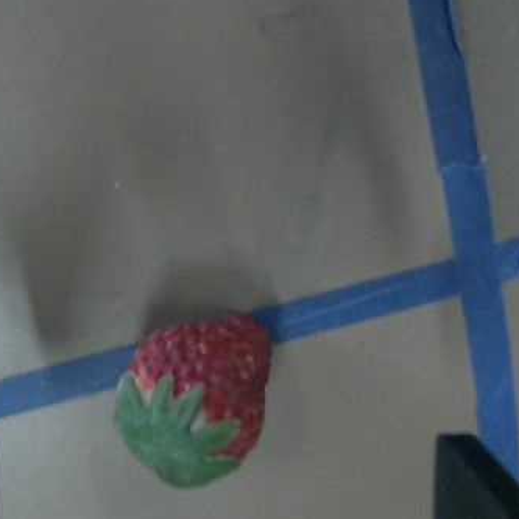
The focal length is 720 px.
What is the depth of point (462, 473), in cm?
13.3
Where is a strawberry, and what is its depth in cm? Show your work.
Position in the image: (189, 410)
Opposite edges: (180, 487), (201, 323)
Apparent span = sqrt((201 - 180)^2 + (487 - 323)^2) = 165 px
Actual span ≈ 3.3 cm
Depth = focal length * actual span / apparent span = 720 * 3.3 / 165 = 14.4 cm
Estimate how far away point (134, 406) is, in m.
0.15
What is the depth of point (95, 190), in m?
0.16
